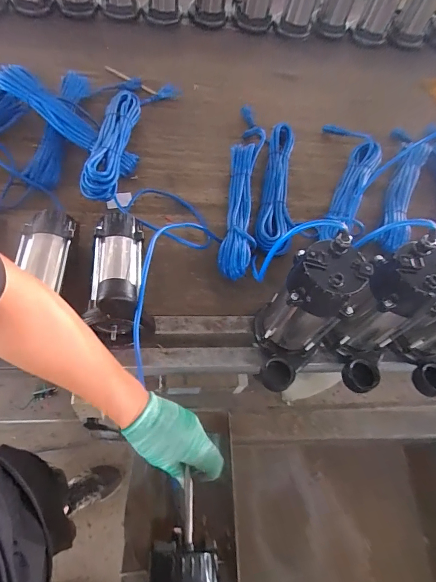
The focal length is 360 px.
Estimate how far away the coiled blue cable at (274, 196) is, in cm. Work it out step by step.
Edges: (286, 124), (266, 253)
Actual span ~ 29.2 cm
Span in the image = sqrt((286 - 266)**2 + (253 - 124)**2) = 131 px
Distance from the camera = focal length * actual span / span in the image = 360 * 29.2 / 131 = 80.2 cm
